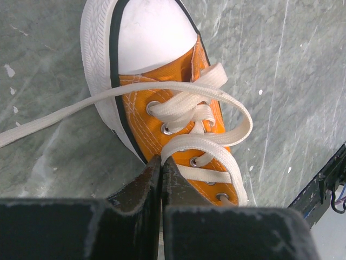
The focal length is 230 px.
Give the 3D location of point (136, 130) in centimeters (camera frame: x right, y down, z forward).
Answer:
(-2.2, 0.0, 14.2)

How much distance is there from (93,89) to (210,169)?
9.2 cm

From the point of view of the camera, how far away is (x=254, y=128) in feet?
0.916

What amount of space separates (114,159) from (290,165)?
29.1cm

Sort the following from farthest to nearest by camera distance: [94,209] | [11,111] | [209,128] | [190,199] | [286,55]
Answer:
[286,55]
[209,128]
[11,111]
[190,199]
[94,209]

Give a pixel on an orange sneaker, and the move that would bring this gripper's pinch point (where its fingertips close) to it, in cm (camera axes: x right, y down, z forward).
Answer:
(183, 95), offset (1.2, -3.8, -1.8)

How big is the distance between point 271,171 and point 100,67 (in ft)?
0.930

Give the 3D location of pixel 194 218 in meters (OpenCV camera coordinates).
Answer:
(0.003, 0.012, 0.033)

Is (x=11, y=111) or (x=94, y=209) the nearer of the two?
(x=94, y=209)

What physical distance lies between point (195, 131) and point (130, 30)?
0.070 m

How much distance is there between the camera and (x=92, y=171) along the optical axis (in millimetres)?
169

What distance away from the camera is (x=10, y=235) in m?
0.031

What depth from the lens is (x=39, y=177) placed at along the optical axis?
148 millimetres

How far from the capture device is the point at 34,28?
130mm

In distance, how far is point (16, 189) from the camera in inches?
5.59

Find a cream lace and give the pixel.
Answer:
(26, 127)

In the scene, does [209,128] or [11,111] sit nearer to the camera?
[11,111]

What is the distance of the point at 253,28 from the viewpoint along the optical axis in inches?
9.39

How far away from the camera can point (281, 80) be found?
29.1cm
